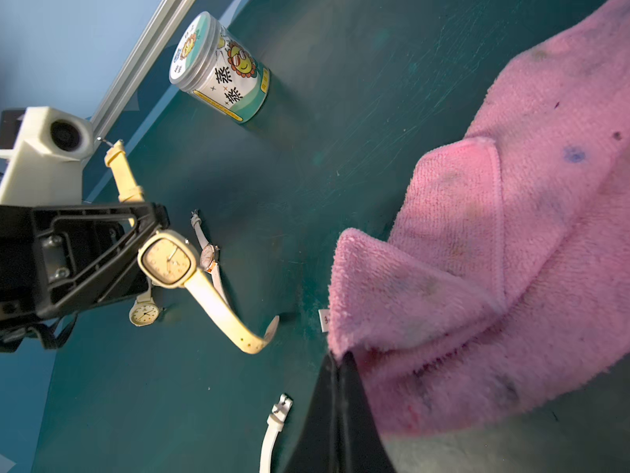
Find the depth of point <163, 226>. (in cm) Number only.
18.6
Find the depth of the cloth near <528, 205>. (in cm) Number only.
12.3
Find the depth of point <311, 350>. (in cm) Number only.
21.5
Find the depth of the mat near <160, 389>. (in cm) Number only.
34.6
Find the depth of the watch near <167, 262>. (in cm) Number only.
18.2
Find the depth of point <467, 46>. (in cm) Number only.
18.2
